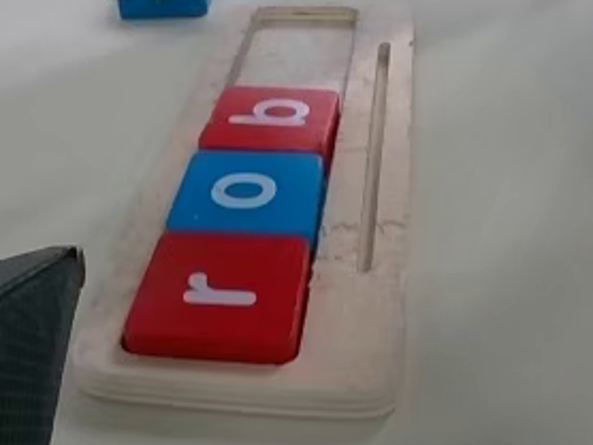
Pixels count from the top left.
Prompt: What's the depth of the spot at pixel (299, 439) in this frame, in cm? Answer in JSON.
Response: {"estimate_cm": 13.6}

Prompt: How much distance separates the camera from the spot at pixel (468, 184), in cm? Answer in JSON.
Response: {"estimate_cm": 19.4}

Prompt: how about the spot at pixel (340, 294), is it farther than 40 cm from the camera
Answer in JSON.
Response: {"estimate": false}

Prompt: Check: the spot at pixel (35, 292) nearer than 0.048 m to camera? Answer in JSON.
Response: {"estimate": false}

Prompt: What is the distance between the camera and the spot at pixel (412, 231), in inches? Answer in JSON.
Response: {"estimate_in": 7.1}

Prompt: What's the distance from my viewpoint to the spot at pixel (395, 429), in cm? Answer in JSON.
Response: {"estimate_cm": 13.7}

